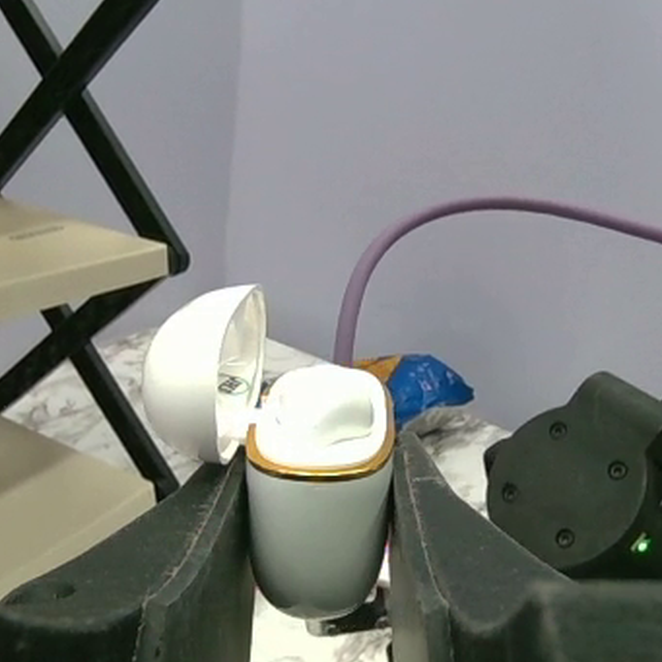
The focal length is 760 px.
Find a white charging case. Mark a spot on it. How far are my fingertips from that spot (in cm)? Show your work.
Where the fingertips would meet: pixel (326, 450), depth ≈ 14.9 cm
White charging case: pixel (321, 437), depth ≈ 10.9 cm
Ahead = object depth − fingertip depth = 10.9 − 14.9 = -4.0 cm
Right of the fingertips ≈ 0.1 cm
Down from the fingertips ≈ -0.7 cm
Total distance = √(ahead² + right² + down²) = √((-4.0)² + 0.1² + (-0.7)²) = 4.1 cm
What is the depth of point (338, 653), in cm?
51.6
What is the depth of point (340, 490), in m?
0.106
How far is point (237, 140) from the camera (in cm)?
101.2
